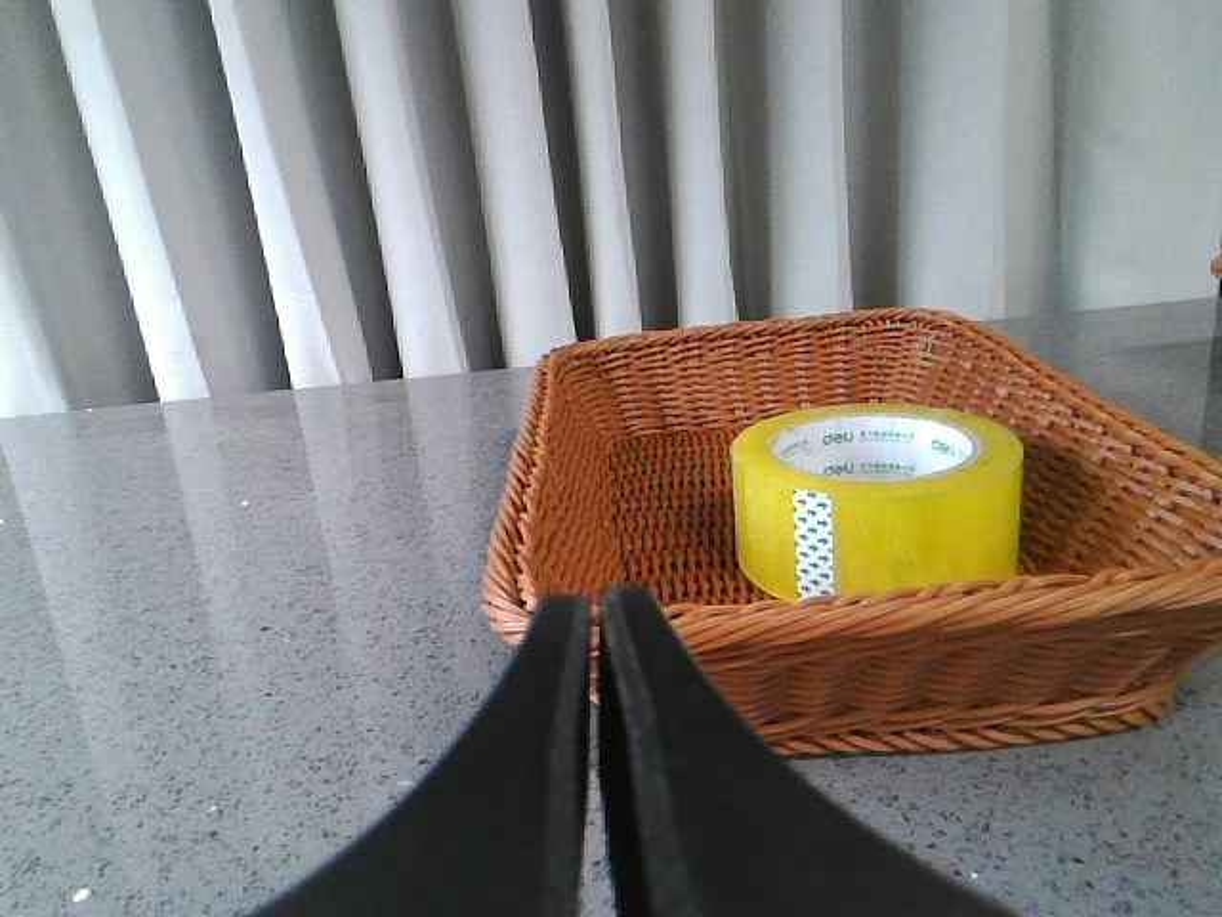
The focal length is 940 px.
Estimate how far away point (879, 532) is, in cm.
32.2
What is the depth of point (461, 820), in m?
0.067
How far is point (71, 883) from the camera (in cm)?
27.0
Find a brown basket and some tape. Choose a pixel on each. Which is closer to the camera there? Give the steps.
Brown basket: pixel (1072, 648), depth ~ 26.1 cm
Tape: pixel (860, 497), depth ~ 32.4 cm
Depths: 26.1 < 32.4
Closer to the camera: brown basket
